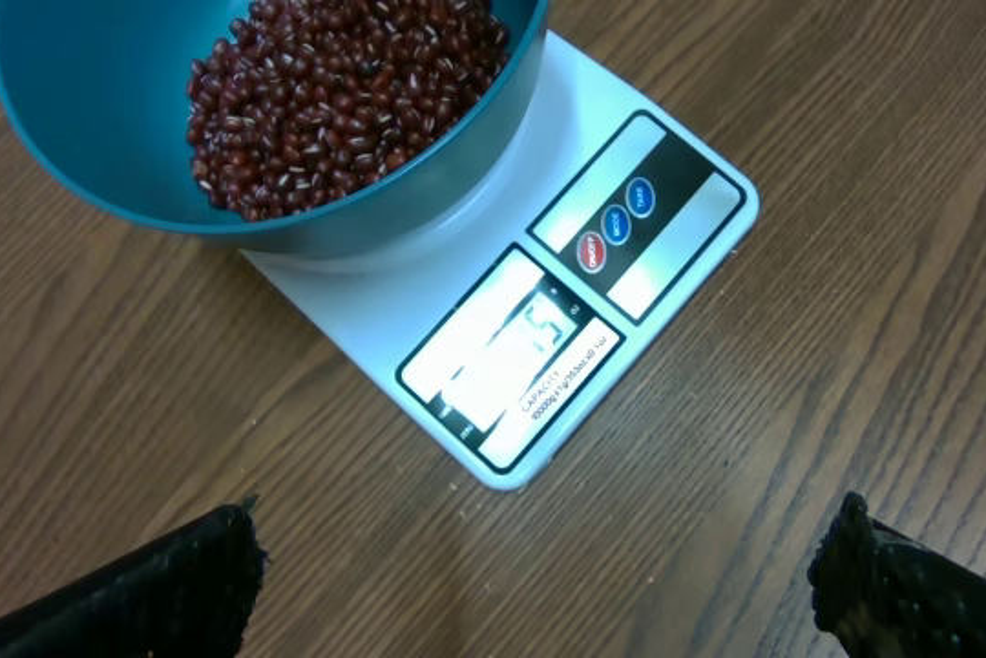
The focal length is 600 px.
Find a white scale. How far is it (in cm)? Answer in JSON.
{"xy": [497, 317], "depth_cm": 22.1}
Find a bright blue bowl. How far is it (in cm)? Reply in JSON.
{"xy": [92, 55], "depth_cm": 19.5}
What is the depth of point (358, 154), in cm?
19.7
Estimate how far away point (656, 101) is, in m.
0.257
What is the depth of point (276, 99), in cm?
20.7
